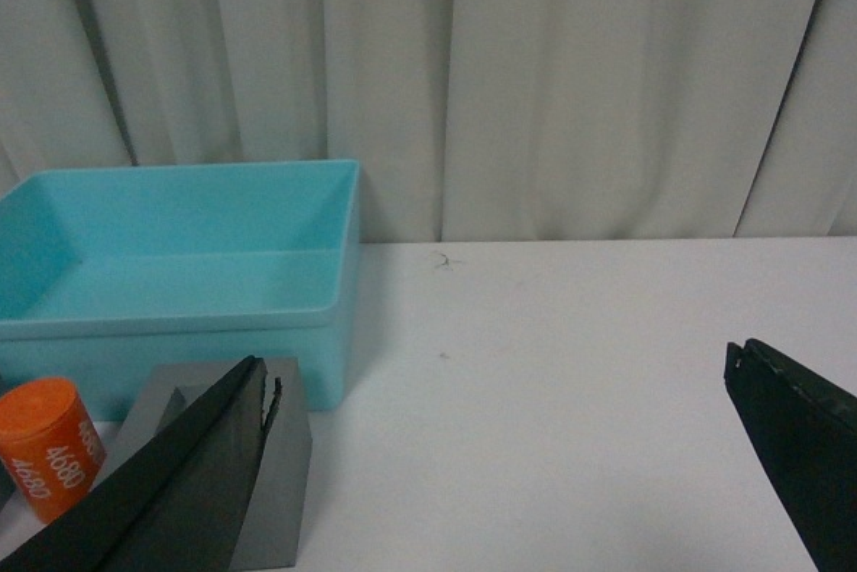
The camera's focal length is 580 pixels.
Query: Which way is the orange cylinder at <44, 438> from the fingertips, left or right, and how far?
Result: 22.1cm to the left.
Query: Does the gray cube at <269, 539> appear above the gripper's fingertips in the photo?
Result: No.
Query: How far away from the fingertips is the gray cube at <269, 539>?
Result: 26.7cm.
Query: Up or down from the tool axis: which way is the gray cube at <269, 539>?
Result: Down.
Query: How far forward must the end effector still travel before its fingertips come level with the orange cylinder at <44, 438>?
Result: 13.9cm.
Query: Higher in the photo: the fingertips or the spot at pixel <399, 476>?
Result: The fingertips.
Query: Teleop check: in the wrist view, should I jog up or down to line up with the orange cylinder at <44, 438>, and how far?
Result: 18.7cm down.
